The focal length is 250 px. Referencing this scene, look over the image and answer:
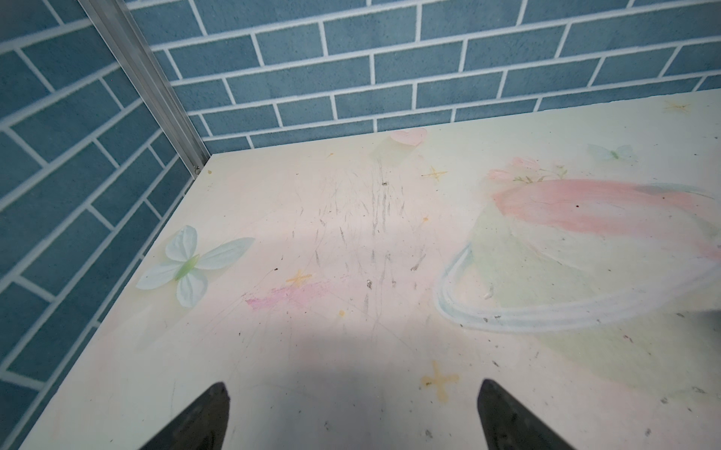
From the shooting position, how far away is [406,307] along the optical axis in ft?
0.669

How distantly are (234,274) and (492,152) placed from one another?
33.2 cm

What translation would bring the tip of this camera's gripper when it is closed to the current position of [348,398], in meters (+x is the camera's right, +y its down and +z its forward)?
(0.000, 0.044, 0.075)

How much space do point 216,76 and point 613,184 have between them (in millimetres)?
514

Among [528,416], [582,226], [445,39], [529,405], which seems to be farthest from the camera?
[445,39]

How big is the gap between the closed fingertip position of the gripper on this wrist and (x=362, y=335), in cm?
10.2

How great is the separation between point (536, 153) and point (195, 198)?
440 millimetres

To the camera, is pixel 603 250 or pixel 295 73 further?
pixel 295 73

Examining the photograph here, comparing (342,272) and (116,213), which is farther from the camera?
(116,213)

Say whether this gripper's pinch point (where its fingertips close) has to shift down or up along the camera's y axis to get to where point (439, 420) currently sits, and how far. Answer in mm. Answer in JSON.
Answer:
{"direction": "down", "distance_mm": 49}

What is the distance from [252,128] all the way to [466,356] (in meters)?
0.440

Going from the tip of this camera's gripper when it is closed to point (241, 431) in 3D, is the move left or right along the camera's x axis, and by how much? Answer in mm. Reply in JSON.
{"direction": "left", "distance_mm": 71}

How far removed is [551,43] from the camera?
34.0cm

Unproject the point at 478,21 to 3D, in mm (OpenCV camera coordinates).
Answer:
(165, -269, 325)

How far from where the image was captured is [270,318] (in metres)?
0.214

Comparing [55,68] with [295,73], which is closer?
[55,68]

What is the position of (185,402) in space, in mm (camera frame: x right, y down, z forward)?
(-119, 105, 182)

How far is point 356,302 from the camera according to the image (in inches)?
8.38

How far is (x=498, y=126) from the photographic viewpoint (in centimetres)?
35.6

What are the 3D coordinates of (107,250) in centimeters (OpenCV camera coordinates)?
(-29.2, 0.4, 30.4)

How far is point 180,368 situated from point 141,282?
0.386 ft

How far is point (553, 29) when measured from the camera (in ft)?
1.080

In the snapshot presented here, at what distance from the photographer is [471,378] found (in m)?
0.166

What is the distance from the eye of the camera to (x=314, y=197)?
0.311 meters

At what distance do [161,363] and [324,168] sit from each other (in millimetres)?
262

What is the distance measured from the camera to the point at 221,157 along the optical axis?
1.339 ft

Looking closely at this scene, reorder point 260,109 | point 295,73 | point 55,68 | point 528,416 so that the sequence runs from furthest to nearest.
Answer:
point 260,109 → point 295,73 → point 55,68 → point 528,416
